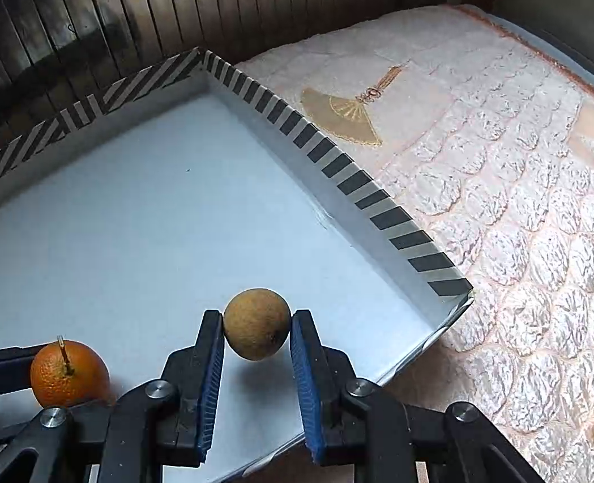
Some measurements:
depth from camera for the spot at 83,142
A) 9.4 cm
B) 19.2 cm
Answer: B
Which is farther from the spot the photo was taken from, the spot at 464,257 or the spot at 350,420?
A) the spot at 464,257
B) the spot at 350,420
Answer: A
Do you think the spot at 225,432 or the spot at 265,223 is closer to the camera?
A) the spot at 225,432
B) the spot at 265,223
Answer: A
